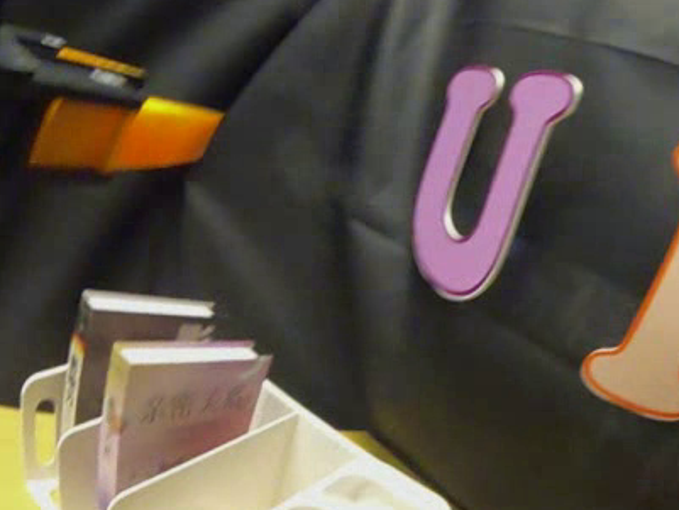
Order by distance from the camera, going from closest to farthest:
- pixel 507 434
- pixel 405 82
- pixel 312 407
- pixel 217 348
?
pixel 217 348 < pixel 507 434 < pixel 405 82 < pixel 312 407

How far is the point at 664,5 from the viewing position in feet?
1.531

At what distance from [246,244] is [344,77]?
334 mm

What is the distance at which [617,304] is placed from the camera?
46.1cm

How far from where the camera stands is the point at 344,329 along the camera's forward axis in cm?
81.4

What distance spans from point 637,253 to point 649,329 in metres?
0.085

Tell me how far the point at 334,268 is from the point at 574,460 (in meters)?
0.462

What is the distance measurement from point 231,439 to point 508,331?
0.321 meters

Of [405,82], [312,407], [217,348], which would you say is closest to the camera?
[217,348]

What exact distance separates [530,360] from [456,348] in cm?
9.9

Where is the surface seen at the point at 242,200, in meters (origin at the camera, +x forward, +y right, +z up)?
(0.932, -0.175, 0.104)

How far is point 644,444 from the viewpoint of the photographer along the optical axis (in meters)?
0.435

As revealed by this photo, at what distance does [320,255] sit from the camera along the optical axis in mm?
835

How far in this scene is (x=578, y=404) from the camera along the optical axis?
49.3 centimetres

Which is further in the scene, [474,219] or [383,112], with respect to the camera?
[383,112]

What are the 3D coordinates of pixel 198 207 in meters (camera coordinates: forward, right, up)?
(1.000, -0.277, 0.101)

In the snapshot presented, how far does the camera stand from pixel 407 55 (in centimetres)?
71.7

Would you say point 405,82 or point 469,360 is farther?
point 405,82

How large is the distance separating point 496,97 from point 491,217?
0.529ft

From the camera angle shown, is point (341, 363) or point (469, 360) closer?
point (469, 360)

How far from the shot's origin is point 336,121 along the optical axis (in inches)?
32.45

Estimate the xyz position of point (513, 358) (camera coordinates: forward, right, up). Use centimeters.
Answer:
(54.8, 18.5, -12.6)

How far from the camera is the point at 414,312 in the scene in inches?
26.23
